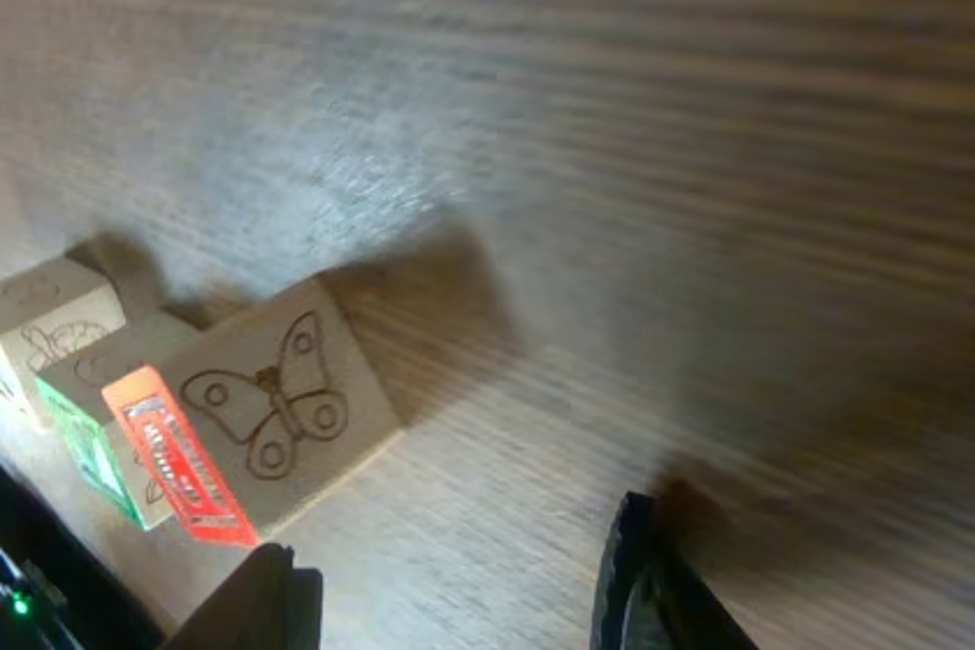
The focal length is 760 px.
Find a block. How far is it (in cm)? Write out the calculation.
Position in the image: (254, 419)
Edge pixels: (155, 480), (367, 363)
Apparent size = sqrt((367 - 155)**2 + (480 - 363)**2) = 242 px
Physical size ~ 3.8 cm
Distance = focal length * physical size / apparent size = 760 * 3.8 / 242 = 11.9 cm
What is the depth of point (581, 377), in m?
0.091
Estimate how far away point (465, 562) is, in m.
0.130
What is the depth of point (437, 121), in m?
0.088
